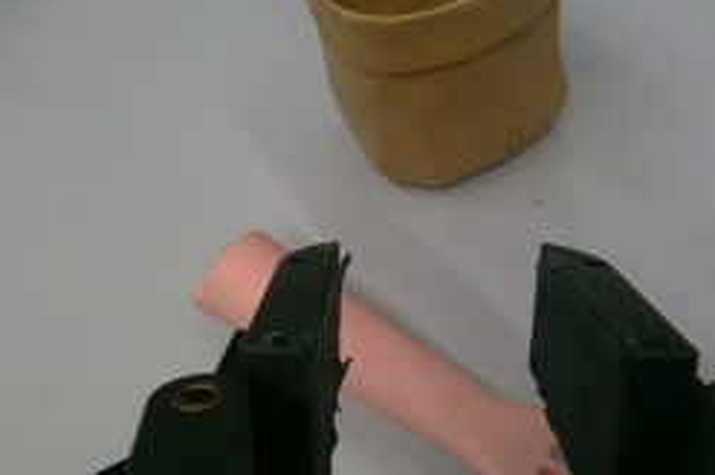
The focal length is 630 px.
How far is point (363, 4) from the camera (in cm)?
21.4
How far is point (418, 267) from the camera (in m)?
0.213
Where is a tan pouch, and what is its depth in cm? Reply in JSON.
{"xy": [395, 21], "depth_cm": 16.5}
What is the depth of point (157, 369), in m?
0.210
